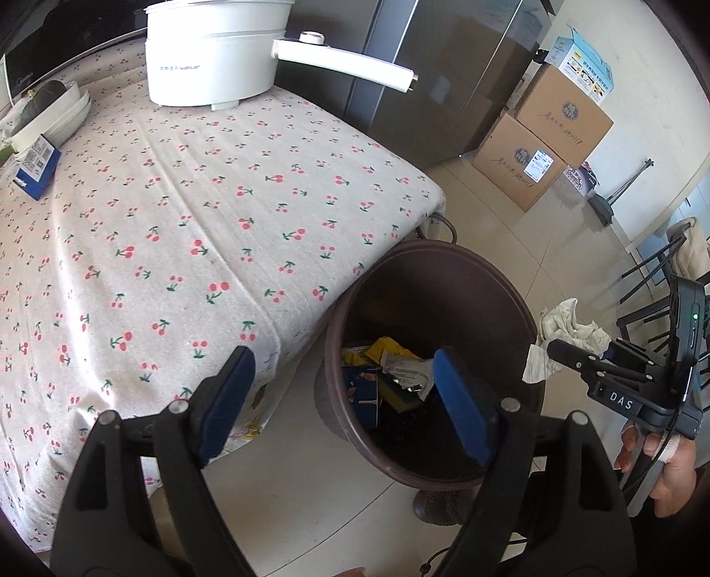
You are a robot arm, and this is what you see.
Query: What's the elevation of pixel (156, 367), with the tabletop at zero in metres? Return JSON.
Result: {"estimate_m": 0.000}
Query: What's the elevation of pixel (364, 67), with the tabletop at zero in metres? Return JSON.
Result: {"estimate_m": 0.086}
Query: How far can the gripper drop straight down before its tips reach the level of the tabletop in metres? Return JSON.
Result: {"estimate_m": 0.037}
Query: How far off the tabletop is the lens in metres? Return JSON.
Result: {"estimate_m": 0.161}
